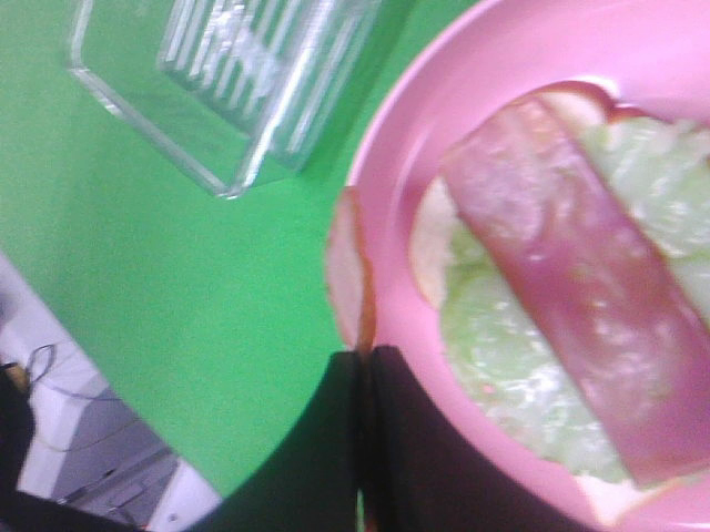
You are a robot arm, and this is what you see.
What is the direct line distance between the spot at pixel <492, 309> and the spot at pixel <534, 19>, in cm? about 10 centimetres
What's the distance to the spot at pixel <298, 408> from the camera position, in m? about 0.29 metres
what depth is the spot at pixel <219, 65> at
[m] about 0.28 metres
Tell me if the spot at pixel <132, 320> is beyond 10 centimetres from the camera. yes
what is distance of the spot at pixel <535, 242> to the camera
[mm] about 181 millimetres
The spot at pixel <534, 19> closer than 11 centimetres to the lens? no
